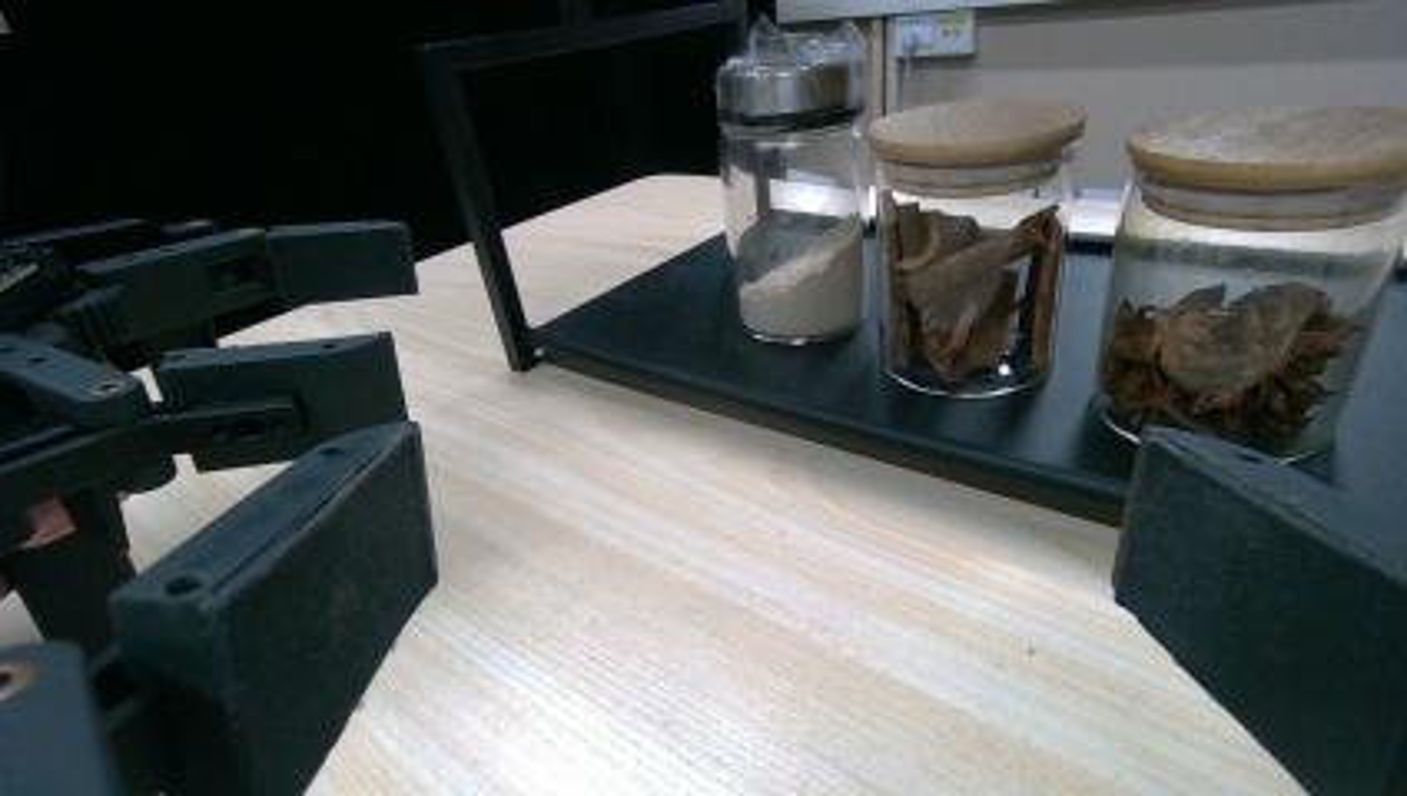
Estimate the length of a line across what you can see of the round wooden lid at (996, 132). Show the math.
Actual span ≈ 6.3 cm
Endpoints: (867, 132), (1080, 132)
Span in the image = 1080 - 867 = 213 px
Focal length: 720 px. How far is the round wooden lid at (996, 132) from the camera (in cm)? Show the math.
Distance = focal length · actual span / span in the image = 720 · 6.3 / 213 = 21.3 cm
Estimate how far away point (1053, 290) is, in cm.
24.2
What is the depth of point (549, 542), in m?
0.23
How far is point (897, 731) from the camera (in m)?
0.16
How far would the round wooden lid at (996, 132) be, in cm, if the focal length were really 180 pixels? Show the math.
Distance = focal length · actual span / span in the image = 180 · 6.3 / 213 = 5.3 cm
